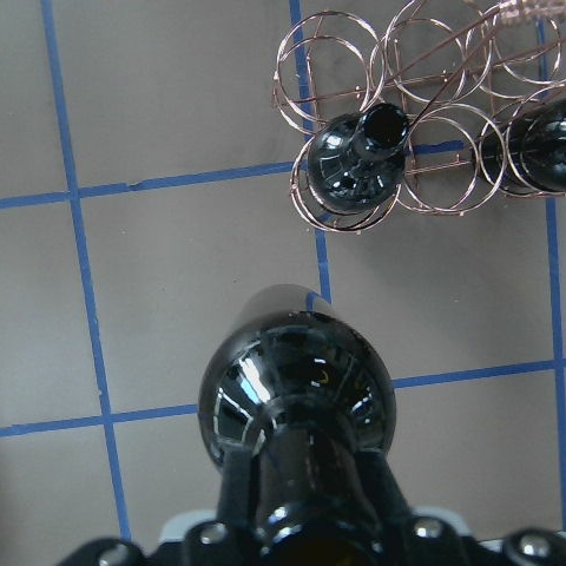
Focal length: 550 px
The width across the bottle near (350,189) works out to 70 millimetres.
